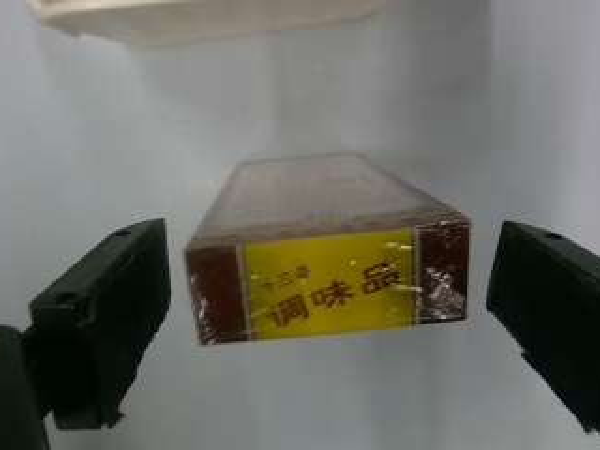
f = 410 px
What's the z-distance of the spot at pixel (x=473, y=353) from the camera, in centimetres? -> About 23.6cm from the camera.
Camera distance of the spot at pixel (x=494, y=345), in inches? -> Close to 9.3in.
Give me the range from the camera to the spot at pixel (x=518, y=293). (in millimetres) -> Close to 89mm.
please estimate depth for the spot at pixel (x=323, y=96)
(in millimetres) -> Roughly 192mm from the viewpoint.
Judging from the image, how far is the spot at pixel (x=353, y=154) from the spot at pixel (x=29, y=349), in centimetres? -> They're about 16.3cm apart.
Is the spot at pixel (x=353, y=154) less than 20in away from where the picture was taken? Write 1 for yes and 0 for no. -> 1
